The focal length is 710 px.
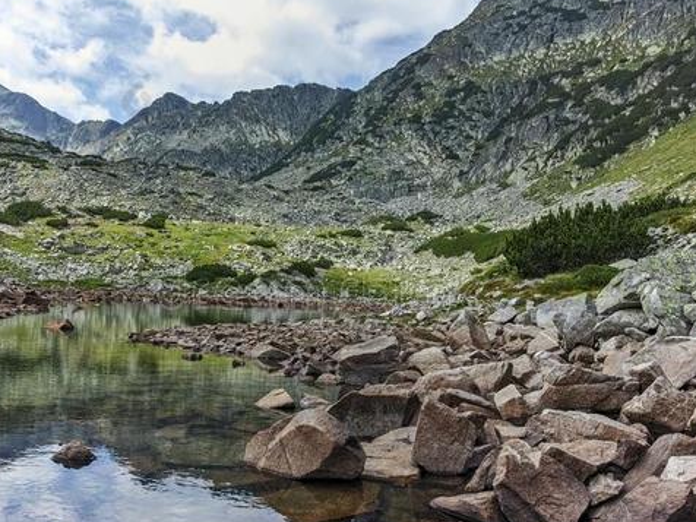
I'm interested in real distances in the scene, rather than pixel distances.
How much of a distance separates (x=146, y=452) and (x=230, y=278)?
199ft

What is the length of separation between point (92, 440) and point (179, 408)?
448cm

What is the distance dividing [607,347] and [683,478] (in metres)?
12.2

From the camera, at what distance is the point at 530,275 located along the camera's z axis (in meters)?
51.9

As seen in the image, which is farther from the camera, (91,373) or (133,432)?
(91,373)

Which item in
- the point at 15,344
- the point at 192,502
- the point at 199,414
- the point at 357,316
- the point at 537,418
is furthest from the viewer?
the point at 357,316

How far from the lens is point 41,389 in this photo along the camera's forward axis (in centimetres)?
2421

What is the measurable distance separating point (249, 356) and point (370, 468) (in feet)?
63.0

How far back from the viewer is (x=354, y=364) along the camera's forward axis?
2969 centimetres

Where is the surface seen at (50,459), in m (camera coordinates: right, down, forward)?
(-6.99, 4.67, 16.39)

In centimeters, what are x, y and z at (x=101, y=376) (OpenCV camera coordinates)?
(-964, 452, 2743)

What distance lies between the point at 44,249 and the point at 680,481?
75.7m

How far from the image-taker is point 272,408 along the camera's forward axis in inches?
914

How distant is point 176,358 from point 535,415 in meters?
20.3

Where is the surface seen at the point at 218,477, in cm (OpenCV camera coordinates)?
(-294, 491, 1598)

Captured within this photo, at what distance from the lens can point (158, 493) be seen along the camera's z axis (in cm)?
1468

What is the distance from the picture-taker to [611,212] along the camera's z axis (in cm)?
5645

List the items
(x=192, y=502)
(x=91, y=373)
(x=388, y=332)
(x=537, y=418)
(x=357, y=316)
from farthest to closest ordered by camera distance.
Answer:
(x=357, y=316)
(x=388, y=332)
(x=91, y=373)
(x=537, y=418)
(x=192, y=502)

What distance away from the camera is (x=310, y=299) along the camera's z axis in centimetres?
7291

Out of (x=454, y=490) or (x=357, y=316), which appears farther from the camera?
(x=357, y=316)

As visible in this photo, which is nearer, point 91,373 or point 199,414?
point 199,414

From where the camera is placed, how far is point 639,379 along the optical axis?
58.9 feet

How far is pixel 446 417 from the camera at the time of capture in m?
16.8
